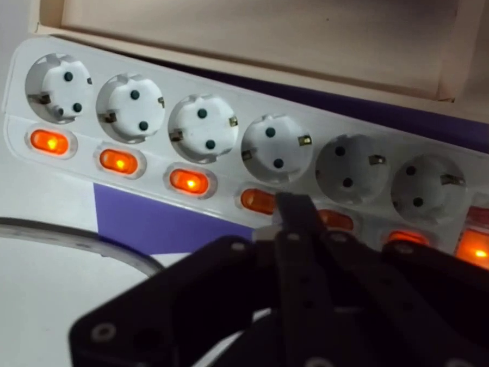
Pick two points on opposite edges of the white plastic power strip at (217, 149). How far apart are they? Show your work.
True size ≈ 26.2 cm
Endpoints: (5, 92), (465, 216)
Apparent size = √((465 − 5)² + (216 − 92)²) = 476 px
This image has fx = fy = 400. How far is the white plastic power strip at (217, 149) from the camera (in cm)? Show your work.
Depth = focal length × true size ÷ apparent size = 400 × 26.2 ÷ 476 = 22.0 cm
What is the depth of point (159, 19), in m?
0.252
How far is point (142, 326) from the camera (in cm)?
8.8
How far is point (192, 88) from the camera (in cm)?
21.8
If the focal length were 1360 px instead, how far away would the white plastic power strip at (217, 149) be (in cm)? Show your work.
Depth = focal length × true size ÷ apparent size = 1360 × 26.2 ÷ 476 = 74.9 cm
